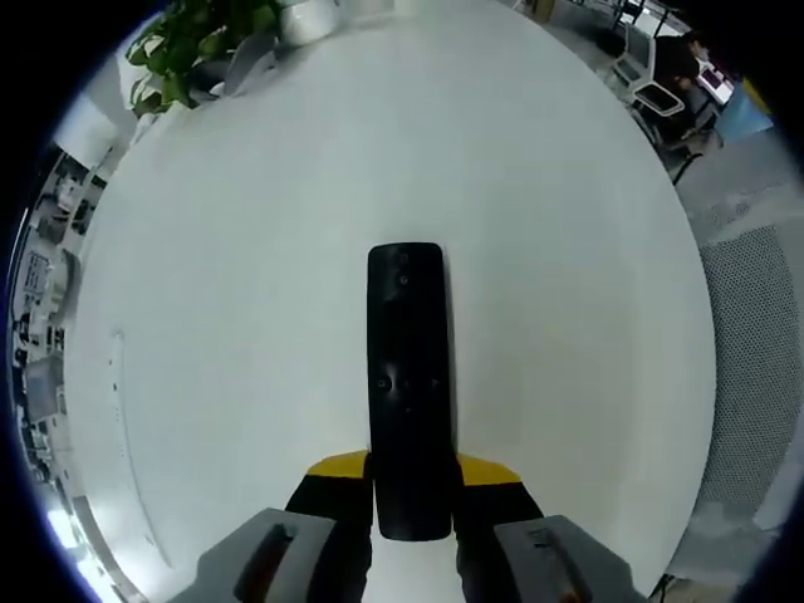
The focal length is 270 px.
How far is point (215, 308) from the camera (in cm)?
14.5
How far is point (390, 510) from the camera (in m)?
0.096
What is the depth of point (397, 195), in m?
0.150
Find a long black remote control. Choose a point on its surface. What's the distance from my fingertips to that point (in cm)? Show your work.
Where the fingertips would meet: at (410, 424), depth ≈ 12.4 cm
Long black remote control: at (415, 465), depth ≈ 10.1 cm
Forward = object depth - fingertip depth = 10.1 - 12.4 = -2.3 cm
Right of the fingertips ≈ 0.3 cm
Down from the fingertips ≈ 1.0 cm
Total distance = sqrt(forward^2 + right^2 + down^2) = sqrt((-2.3)^2 + 0.3^2 + 1.0^2) = 2.5 cm
